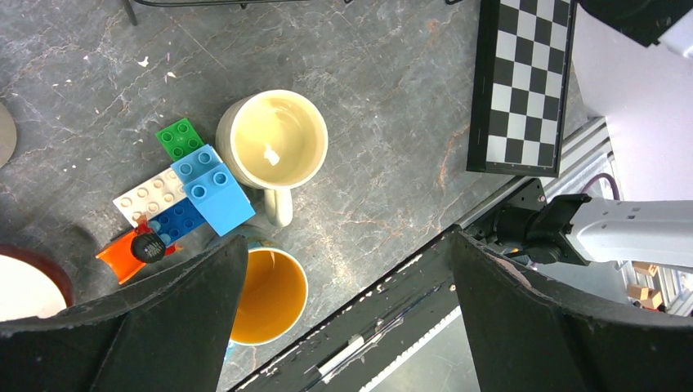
Between the surface at (93, 19) and the surface at (660, 282), the nearer to the camera turns out to be the surface at (93, 19).
The pale yellow cup at pixel (272, 141) is at a depth of 40.0 cm.
The distance from the camera to the surface at (272, 167) comes out to 40.0 cm.
From the look of it, the surface at (492, 66) is 48.1 cm from the camera.
